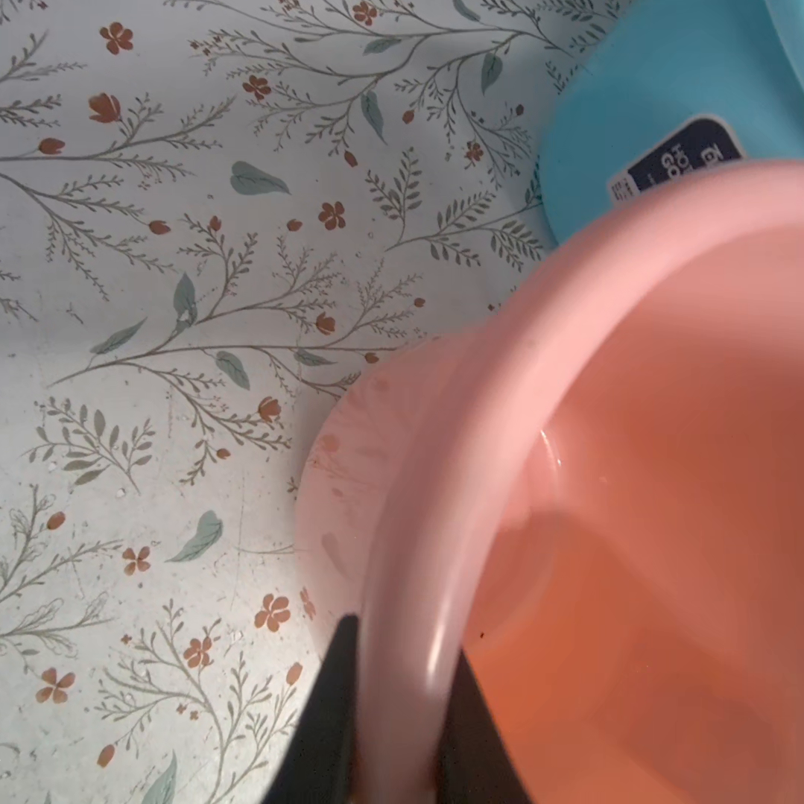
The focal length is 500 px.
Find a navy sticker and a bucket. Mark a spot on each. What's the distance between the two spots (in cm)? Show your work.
Navy sticker: at (700, 144), depth ≈ 21.5 cm
Bucket: at (780, 16), depth ≈ 16.0 cm
Gap across the image ≈ 1.9 cm
Depth gap = 21.5 - 16.0 = 5.5 cm
Total distance = √(gap across the image² + depth gap²) = √(1.9² + 5.5²) = 5.8 cm
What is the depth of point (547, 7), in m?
0.367
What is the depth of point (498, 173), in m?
0.330
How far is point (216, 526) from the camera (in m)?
0.245
